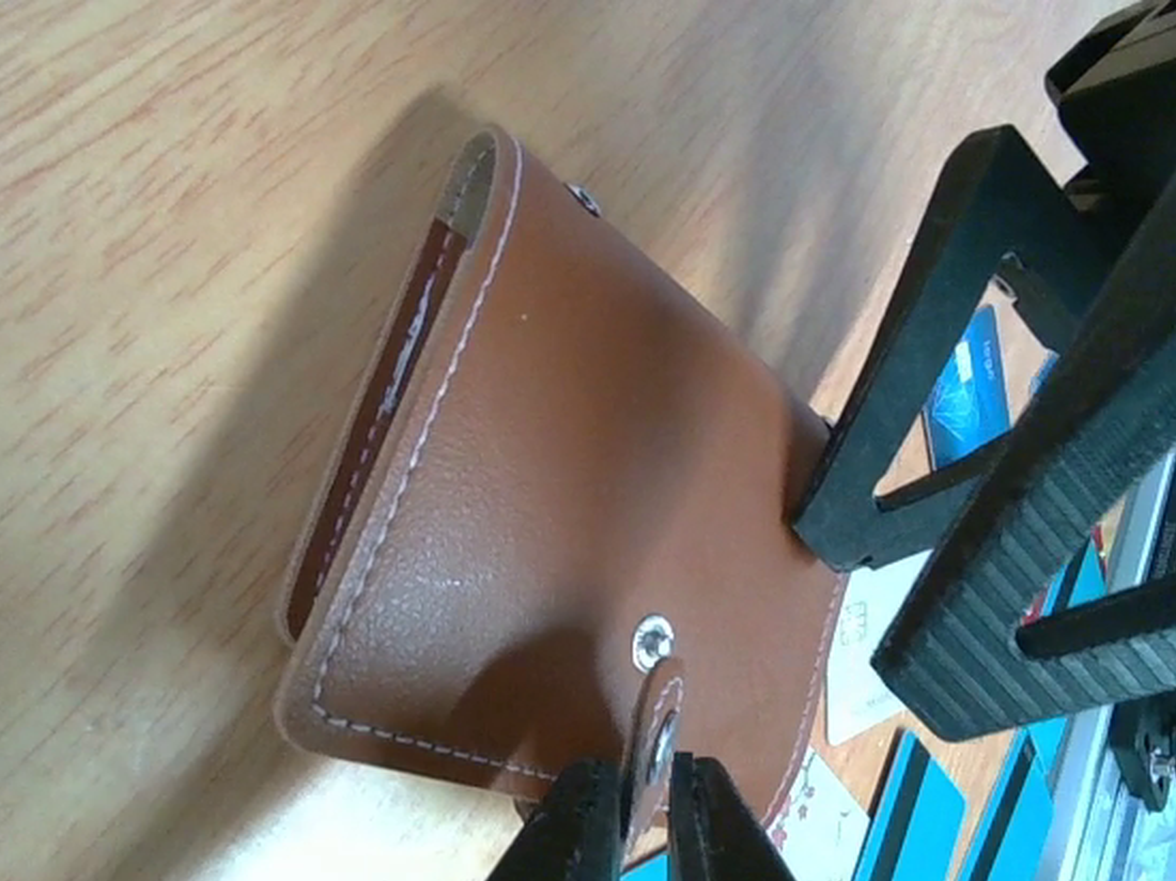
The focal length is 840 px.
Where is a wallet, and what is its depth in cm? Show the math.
Location: (571, 469)
Endpoints: (513, 794), (647, 259)
Apparent size = sqrt((647 - 513)^2 + (794 - 259)^2) = 552 px
Actual size ≈ 7.5 cm
Depth = focal length * actual size / apparent size = 840 * 7.5 / 552 = 11.4 cm
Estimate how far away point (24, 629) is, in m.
0.08
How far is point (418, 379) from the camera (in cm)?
9.3
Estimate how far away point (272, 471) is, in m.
0.10
